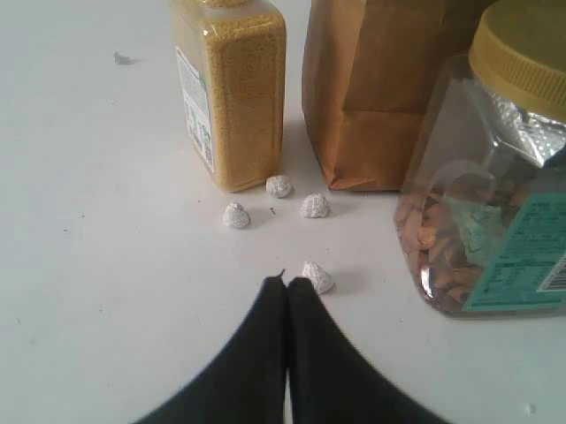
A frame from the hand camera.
State the distance between the gripper fingertips and the bottle at [231, 41]. Measure in millimetres.
=> About 179 mm from the bottle at [231, 41].
which way to nudge the arm for the bag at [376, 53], left or right
=> For the bag, it's right.
Tell me whether the bag is above or below the gripper axis in the wrist view, and how far. Measure in millimetres.
=> About 58 mm up.
How far must the end effector move forward until its tips are level with the bag in millimetres?
=> 162 mm or so.
